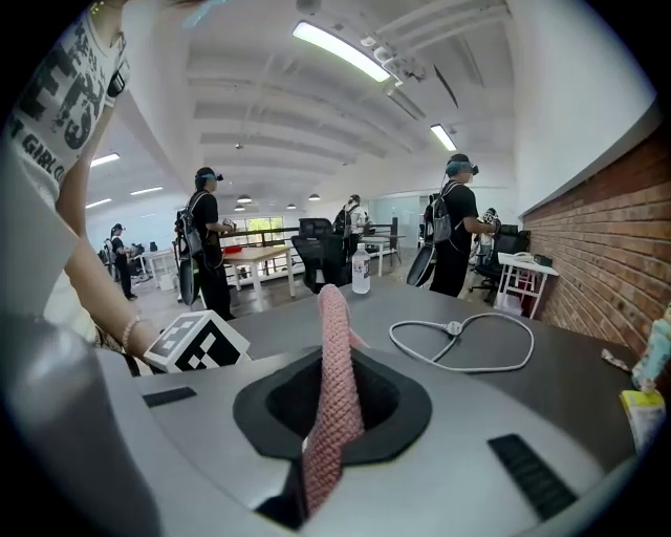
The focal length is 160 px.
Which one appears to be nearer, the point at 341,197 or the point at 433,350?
the point at 433,350

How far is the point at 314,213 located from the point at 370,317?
5.818 meters

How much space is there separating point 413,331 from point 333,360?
38.9 centimetres

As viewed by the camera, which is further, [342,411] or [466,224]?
[466,224]

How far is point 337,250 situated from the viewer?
146.8 cm

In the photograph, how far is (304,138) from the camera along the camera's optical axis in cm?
360.9

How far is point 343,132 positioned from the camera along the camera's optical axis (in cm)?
359.9

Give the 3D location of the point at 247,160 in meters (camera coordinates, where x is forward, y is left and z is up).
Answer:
(3.833, 2.700, 3.184)

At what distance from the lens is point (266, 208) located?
209.19 inches

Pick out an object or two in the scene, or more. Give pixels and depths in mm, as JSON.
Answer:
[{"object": "cloth", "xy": [333, 368], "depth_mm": 77}]

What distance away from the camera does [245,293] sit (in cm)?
246.2

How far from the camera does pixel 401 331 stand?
391 mm

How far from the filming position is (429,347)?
0.321 metres

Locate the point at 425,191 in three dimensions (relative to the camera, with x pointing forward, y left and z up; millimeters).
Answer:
(4644, -2954, 2558)

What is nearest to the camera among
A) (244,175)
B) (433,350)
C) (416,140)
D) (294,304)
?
(433,350)

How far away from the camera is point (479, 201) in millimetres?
3387

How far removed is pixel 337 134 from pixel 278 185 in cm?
279.3

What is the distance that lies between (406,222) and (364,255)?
549.4 centimetres
